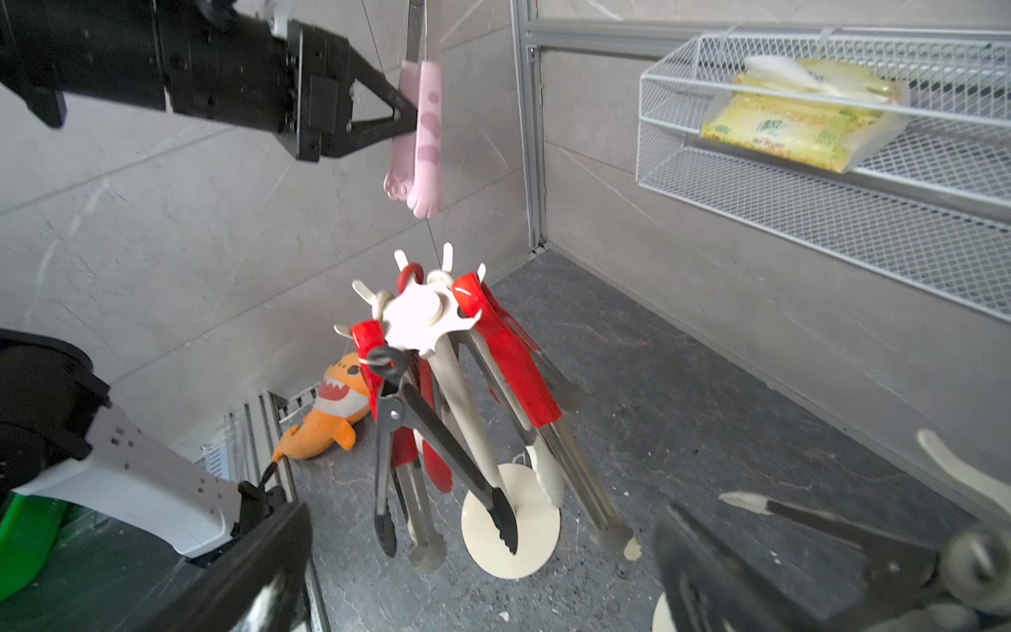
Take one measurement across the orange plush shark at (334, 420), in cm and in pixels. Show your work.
Actual size ≈ 8.3 cm
Edge pixels: (313, 406), (355, 434)
Apparent size = √((355 - 313)² + (434 - 406)²) = 50 px
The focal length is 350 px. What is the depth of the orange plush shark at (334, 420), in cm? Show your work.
Distance = focal length × actual size / apparent size = 350 × 8.3 / 50 = 58.1 cm
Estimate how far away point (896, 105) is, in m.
0.258
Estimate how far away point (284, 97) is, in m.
0.206
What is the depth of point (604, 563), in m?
0.448
